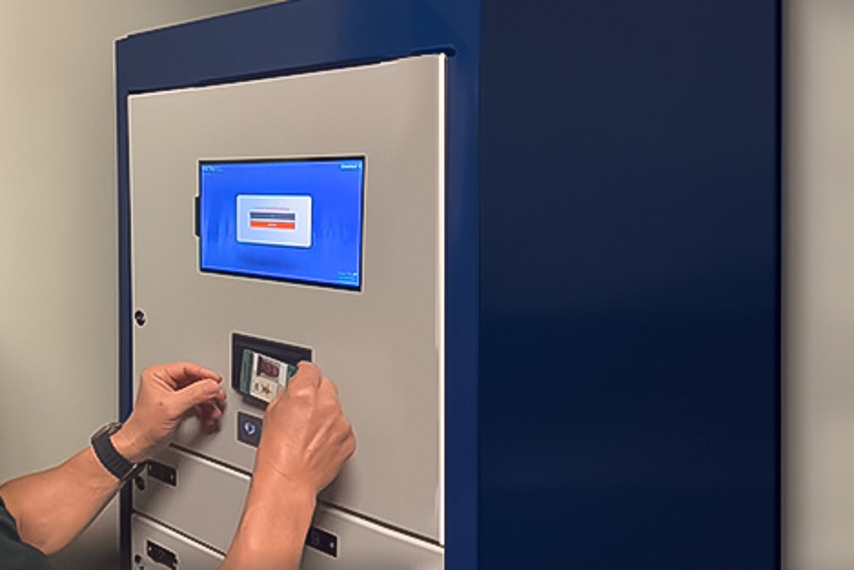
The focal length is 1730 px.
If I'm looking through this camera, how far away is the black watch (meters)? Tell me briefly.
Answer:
Maybe 2.06 m.
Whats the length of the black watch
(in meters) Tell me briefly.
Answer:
I make the black watch about 0.07 m.
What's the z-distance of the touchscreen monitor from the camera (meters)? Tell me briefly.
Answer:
Looks like 1.88 m.
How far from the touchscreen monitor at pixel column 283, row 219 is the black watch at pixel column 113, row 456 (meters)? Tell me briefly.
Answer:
approx 0.39 m
